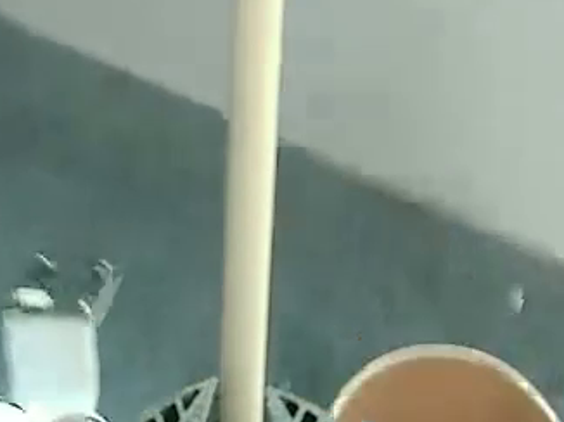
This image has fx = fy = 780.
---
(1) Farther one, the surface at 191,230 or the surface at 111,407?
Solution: surface at 191,230
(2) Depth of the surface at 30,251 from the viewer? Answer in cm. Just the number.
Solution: 57.3
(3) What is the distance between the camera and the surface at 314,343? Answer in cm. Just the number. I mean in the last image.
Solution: 50.7
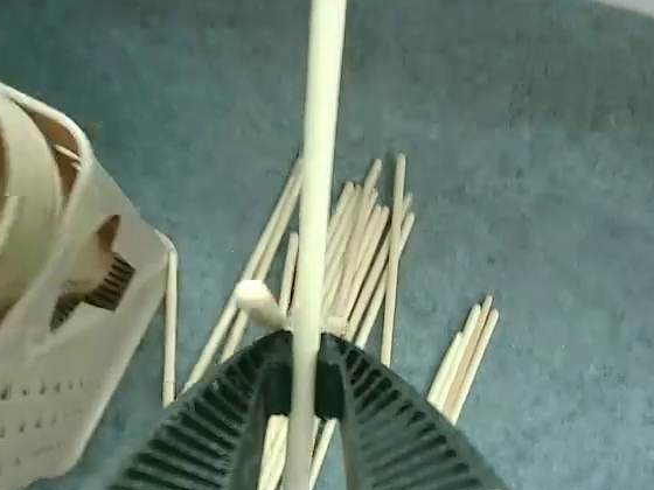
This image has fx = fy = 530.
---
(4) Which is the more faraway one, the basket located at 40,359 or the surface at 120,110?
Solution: surface at 120,110
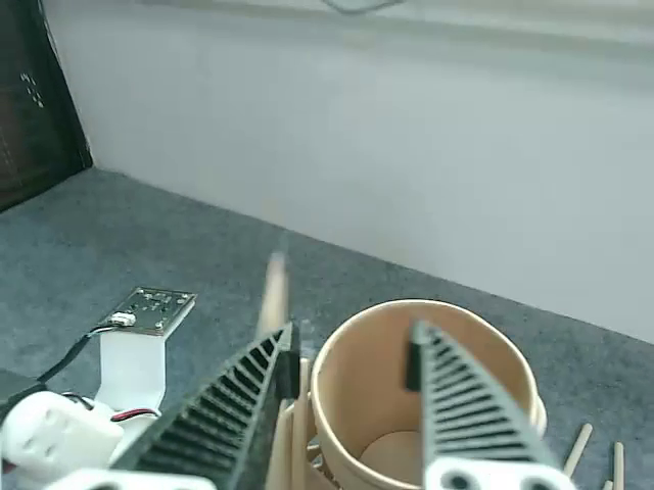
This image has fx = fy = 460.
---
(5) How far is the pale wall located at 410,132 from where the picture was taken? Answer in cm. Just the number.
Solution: 42.9
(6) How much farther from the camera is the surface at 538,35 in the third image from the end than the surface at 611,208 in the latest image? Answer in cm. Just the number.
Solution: 6.5
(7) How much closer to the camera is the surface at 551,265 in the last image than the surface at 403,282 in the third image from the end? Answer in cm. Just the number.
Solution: 11.6
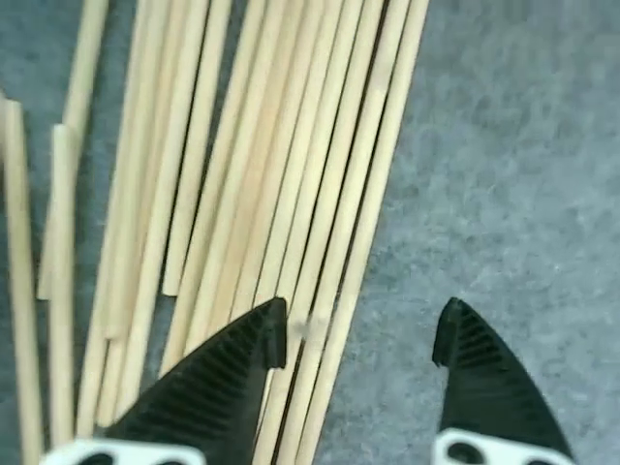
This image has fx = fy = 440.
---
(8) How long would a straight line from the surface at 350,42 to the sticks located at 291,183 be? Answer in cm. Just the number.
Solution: 5.1
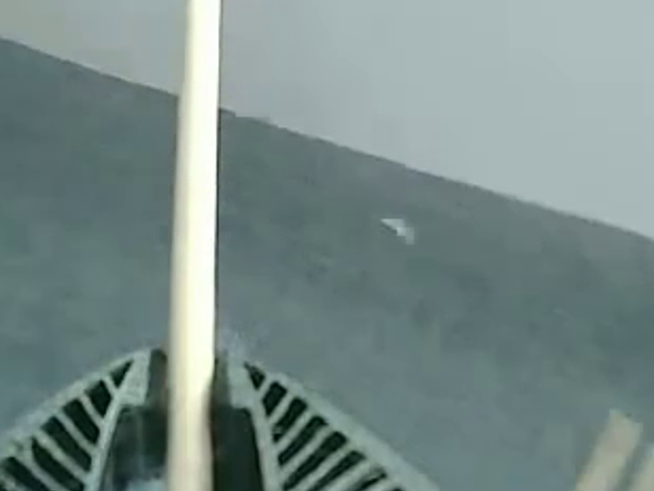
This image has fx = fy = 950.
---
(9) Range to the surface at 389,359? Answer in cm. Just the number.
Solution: 38.1
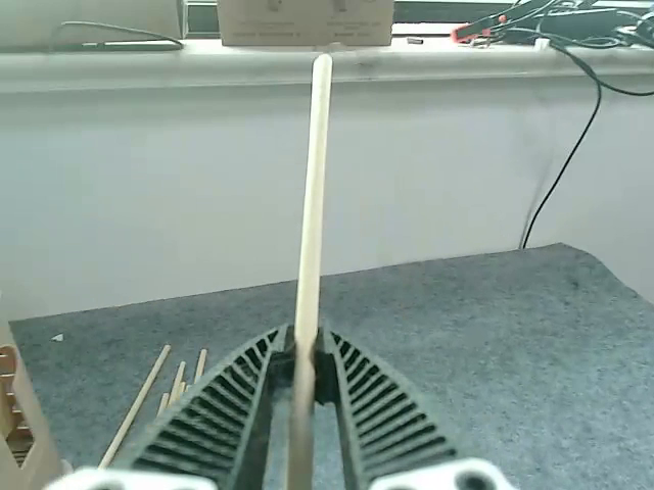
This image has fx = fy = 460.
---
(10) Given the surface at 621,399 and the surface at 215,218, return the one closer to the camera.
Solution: surface at 621,399
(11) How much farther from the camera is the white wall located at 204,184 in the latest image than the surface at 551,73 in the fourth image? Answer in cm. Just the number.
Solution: 35.6
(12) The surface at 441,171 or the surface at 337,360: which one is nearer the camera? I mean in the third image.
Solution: surface at 337,360
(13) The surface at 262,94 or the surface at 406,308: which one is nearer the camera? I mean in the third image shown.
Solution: surface at 406,308
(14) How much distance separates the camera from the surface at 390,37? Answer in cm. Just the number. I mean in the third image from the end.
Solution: 14.7
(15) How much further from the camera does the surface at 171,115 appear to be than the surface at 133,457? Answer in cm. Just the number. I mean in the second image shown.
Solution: 25.4
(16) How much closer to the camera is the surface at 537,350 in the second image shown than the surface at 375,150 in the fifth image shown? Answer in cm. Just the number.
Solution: 15.8
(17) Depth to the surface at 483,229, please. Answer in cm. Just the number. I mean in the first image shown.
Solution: 55.5
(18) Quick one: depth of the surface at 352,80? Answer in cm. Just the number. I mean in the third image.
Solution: 43.0
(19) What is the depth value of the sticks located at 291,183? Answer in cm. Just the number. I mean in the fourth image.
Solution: 14.6
